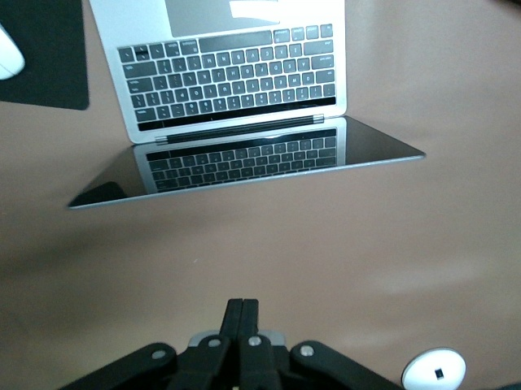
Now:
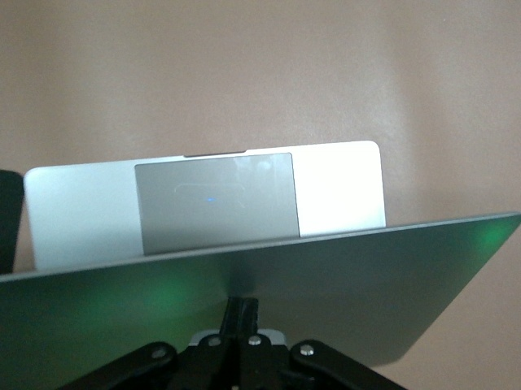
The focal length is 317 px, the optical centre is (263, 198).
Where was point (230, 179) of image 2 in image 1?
out of view
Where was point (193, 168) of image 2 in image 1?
out of view
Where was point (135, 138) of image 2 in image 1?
out of view
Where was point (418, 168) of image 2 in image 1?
out of view
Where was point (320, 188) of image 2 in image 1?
out of view
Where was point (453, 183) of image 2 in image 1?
out of view
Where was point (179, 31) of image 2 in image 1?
out of view
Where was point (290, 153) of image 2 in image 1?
out of view
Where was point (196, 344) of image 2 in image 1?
on the gripper
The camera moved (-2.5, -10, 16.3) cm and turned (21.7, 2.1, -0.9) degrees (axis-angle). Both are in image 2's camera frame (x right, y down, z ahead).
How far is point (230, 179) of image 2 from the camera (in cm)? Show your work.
Match in image 1: out of view, so can't triangulate
Estimated depth ≈ 27.7 cm
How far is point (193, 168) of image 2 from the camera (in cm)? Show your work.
Match in image 1: out of view, so can't triangulate
Estimated depth ≈ 27.2 cm
